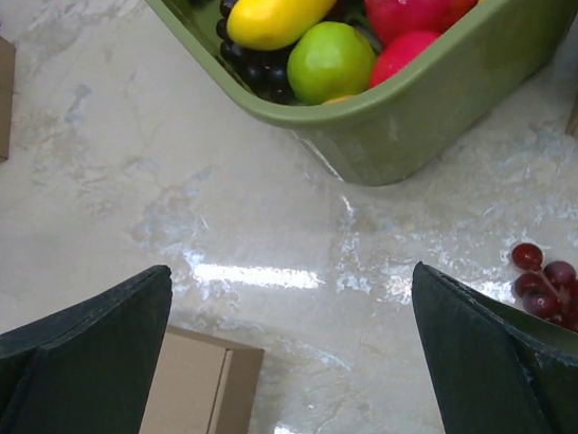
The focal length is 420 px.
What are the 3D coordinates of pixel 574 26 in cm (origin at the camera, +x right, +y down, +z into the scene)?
(23.7, -15.8, 34.1)

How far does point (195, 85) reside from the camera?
47.7cm

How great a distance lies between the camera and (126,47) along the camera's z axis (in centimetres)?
54.2

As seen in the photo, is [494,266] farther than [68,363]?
Yes

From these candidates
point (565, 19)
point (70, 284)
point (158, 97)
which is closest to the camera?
point (565, 19)

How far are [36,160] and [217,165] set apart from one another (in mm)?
278

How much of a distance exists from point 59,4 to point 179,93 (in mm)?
317

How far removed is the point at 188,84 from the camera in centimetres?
48.1

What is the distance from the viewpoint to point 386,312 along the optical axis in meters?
0.332

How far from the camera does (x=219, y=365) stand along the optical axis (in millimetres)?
305

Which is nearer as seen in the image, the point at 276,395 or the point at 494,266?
the point at 494,266

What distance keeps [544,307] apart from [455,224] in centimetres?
9.1

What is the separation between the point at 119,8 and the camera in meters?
0.572

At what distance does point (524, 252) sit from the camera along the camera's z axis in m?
0.293

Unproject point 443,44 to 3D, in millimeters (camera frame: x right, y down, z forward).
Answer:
(72, -80, 193)

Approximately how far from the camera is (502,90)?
11.84 inches

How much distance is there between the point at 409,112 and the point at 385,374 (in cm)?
20.0

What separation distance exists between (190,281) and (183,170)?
0.395ft

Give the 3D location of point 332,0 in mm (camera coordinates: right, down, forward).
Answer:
(35, -174, 335)

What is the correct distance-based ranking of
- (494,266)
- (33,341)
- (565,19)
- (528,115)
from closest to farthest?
(33,341), (565,19), (494,266), (528,115)

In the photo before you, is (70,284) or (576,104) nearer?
(576,104)

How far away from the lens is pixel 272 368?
13.88 inches

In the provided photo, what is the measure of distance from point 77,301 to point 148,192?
141 millimetres
